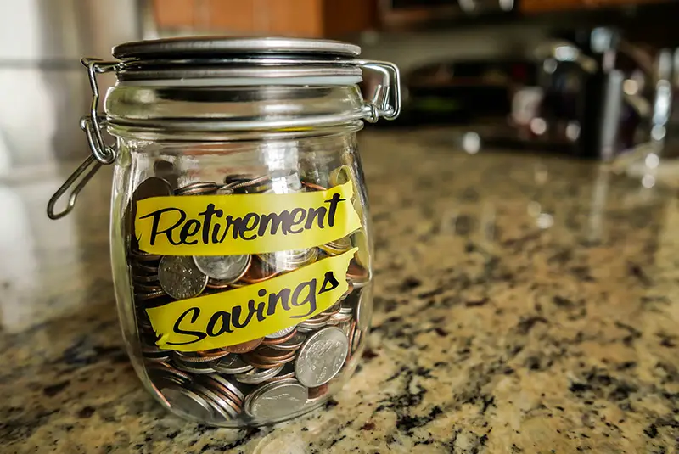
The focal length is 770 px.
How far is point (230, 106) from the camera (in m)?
0.263
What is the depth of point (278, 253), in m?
0.277
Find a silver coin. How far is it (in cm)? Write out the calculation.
Position in the image: (276, 400)
Edges: (244, 408), (307, 391)
Apparent size = sqrt((307 - 244)^2 + (408 - 391)^2) = 65 px
Actual size ≈ 2.4 cm
Depth = focal length * actual size / apparent size = 770 * 2.4 / 65 = 28.4 cm
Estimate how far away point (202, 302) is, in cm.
27.2
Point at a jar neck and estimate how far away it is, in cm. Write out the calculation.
Position in the image: (232, 110)
Edges: (108, 113), (362, 108)
Apparent size = sqrt((362 - 108)^2 + (113 - 108)^2) = 254 px
Actual size ≈ 8.9 cm
Depth = focal length * actual size / apparent size = 770 * 8.9 / 254 = 27.0 cm
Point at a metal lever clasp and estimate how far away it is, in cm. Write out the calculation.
Position in the image: (93, 142)
Edges: (63, 216), (107, 62)
Apparent size = sqrt((107 - 63)^2 + (216 - 62)^2) = 160 px
Actual size ≈ 6.1 cm
Depth = focal length * actual size / apparent size = 770 * 6.1 / 160 = 29.4 cm
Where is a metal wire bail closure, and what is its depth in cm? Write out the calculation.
Position in the image: (108, 153)
Edges: (52, 196), (398, 84)
Apparent size = sqrt((398 - 52)^2 + (196 - 84)^2) = 364 px
Actual size ≈ 14.5 cm
Depth = focal length * actual size / apparent size = 770 * 14.5 / 364 = 30.7 cm
